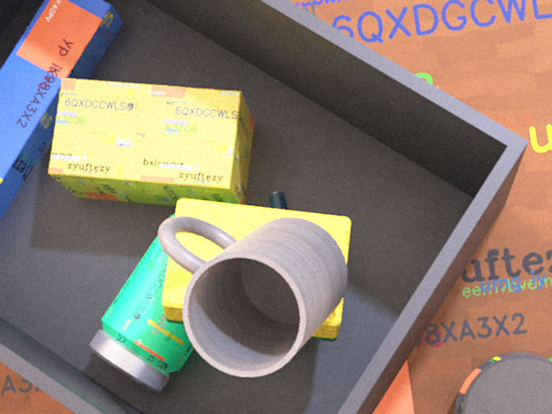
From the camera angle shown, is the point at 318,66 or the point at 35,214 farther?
the point at 35,214

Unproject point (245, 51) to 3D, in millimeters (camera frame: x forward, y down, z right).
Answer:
(874, -107, -21)

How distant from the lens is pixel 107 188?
0.849 m

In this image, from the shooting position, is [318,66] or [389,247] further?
[389,247]

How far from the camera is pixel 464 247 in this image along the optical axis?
2.366ft

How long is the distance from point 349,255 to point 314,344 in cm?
6.5

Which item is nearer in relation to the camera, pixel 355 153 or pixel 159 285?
pixel 159 285

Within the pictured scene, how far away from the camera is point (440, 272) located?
27.15 inches

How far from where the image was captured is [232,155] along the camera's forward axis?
0.811 meters

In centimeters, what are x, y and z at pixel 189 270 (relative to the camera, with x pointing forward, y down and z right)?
(67.3, 3.4, -4.6)

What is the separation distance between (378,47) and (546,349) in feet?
0.787

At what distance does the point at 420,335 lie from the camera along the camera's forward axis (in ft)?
2.714

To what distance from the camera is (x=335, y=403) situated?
84.6 centimetres

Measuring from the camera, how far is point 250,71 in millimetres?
900

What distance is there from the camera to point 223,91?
0.820 metres

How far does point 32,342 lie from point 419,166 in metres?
0.287

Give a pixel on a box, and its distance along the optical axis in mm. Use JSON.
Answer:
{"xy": [151, 142], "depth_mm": 818}

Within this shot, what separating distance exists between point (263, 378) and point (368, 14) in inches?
10.52
